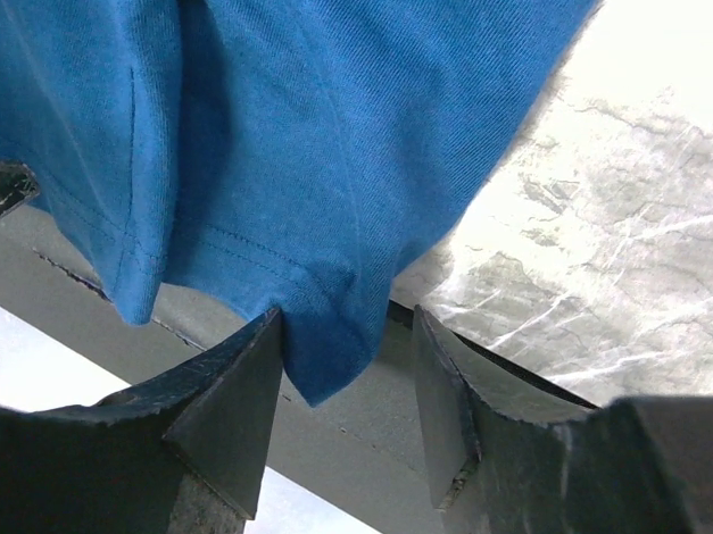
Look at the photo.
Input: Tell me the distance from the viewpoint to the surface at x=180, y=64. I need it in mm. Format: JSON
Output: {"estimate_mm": 119}
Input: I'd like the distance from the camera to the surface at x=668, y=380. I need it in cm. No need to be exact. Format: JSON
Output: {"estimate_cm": 13}
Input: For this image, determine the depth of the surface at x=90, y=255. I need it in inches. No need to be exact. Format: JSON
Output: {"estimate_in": 6}
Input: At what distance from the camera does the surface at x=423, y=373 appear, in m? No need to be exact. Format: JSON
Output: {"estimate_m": 0.12}
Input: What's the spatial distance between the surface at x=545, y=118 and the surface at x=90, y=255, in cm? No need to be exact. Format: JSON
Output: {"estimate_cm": 15}
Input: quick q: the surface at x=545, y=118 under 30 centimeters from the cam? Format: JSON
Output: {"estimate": true}
